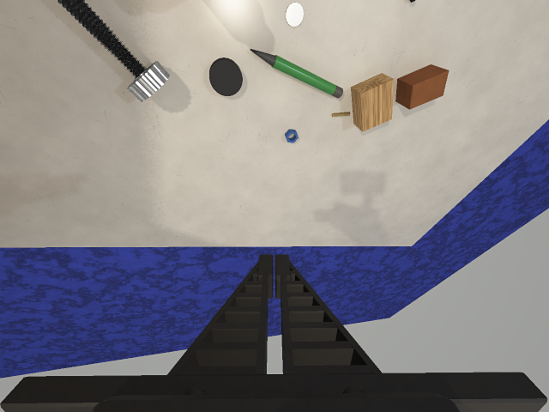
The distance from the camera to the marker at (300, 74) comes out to 30 cm.
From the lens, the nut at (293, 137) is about 38 cm away.
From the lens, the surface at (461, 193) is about 62 cm away.
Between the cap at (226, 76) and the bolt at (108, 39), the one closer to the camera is the bolt.
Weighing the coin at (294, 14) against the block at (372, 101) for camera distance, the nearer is the coin.
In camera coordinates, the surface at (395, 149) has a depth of 46 cm.
